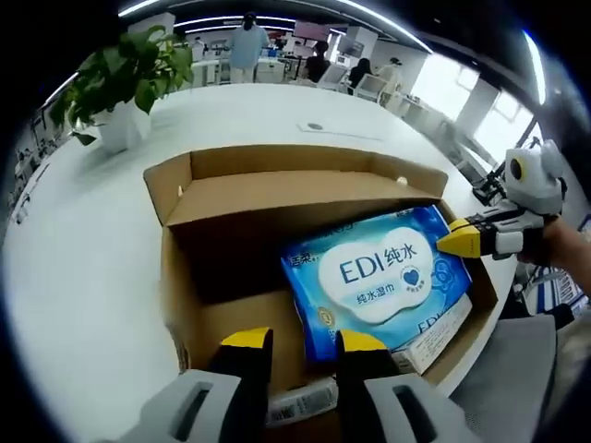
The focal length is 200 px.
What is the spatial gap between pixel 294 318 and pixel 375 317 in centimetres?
7.7

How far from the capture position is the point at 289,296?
185 mm

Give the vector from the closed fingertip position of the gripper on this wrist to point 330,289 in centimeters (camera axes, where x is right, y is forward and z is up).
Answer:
(2.2, 1.7, 1.4)

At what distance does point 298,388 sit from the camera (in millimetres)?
122

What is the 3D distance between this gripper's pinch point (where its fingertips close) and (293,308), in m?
0.057

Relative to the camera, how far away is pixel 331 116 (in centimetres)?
51.6

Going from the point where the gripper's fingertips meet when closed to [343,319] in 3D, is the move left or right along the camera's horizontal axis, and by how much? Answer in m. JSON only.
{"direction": "right", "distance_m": 0.030}

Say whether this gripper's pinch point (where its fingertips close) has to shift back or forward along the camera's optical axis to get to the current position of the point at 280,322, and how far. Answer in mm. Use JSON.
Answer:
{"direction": "forward", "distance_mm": 44}

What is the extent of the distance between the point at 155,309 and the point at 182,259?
0.090m

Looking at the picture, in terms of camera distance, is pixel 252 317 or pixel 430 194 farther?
pixel 430 194

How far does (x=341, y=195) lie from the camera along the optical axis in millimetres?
159

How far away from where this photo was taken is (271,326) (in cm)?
16.5

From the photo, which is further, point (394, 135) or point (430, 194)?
point (394, 135)

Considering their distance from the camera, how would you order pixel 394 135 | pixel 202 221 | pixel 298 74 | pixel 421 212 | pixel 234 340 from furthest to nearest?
pixel 298 74
pixel 394 135
pixel 421 212
pixel 202 221
pixel 234 340

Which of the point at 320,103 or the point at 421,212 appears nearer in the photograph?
the point at 421,212

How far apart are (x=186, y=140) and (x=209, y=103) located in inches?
10.78

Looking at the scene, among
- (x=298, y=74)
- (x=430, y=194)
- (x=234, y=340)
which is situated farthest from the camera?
(x=298, y=74)

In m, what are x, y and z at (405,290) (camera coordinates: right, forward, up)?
(0.083, 0.141, -0.041)

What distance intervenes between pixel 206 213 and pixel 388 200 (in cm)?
15.3

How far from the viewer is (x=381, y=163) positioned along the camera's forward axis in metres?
0.297

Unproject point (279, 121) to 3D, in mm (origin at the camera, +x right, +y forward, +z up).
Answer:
(-63, 415, 297)

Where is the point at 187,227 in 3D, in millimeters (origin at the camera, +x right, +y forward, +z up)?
(-74, 108, 8)

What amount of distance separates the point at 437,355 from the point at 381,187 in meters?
0.183

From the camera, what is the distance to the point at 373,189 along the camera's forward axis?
0.632 feet

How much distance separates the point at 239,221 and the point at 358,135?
1.599 feet

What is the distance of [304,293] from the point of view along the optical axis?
0.456 feet

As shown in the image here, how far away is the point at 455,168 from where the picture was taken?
0.636 m
